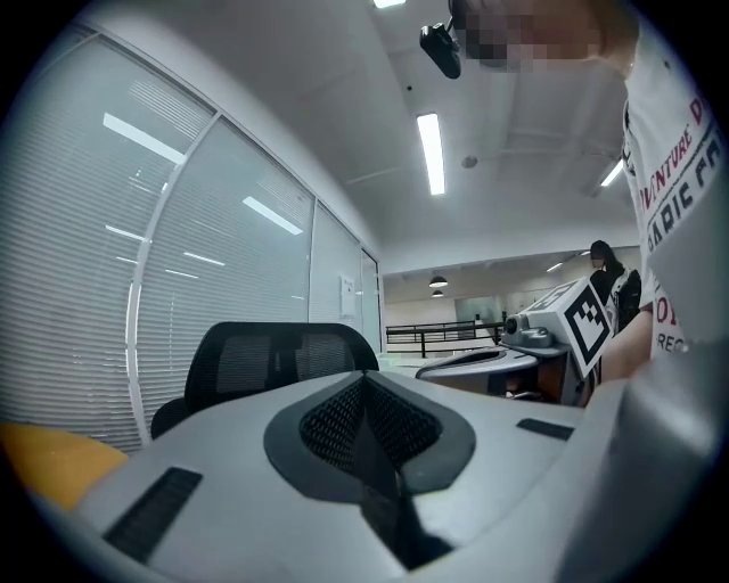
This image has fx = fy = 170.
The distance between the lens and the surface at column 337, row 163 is 205 centimetres.
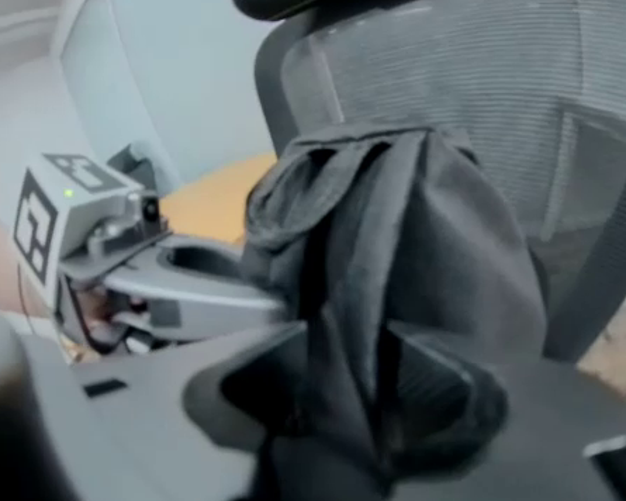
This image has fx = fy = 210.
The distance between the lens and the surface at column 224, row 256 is 17 centimetres.
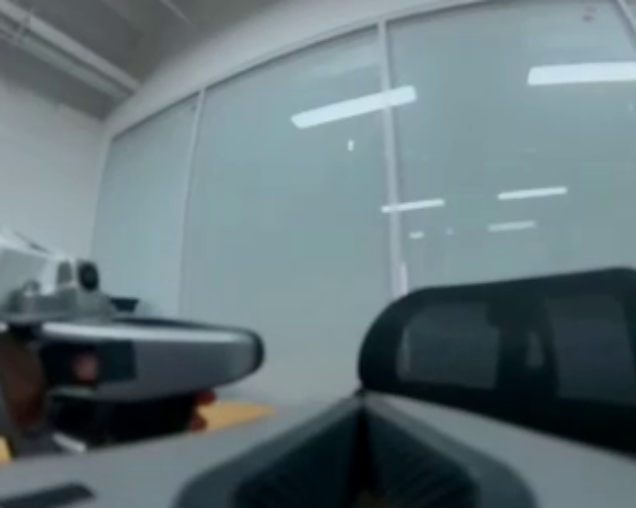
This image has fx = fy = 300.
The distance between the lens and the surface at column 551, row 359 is 25 centimetres.
